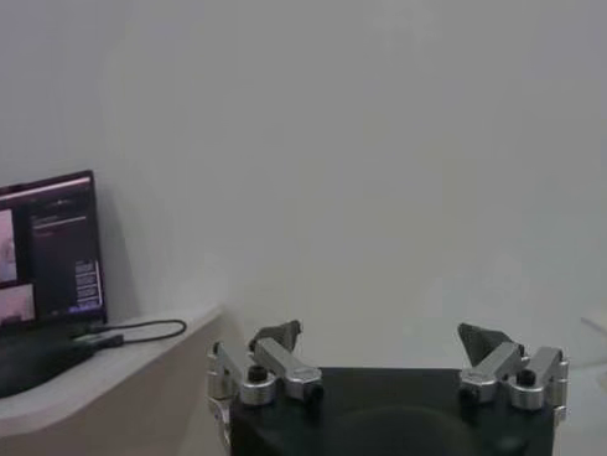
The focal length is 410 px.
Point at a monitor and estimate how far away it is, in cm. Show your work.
Pixel: (34, 254)
Edge pixels: (23, 183), (37, 327)
Span in pixels = sqrt((37 - 23)^2 + (327 - 183)^2) = 145 px
True span: about 23.7 cm
Distance from the camera = focal length * true span / span in pixels = 410 * 23.7 / 145 = 67.0 cm
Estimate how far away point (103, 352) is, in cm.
48.4
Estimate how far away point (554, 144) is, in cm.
60.4
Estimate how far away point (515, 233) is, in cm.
61.9
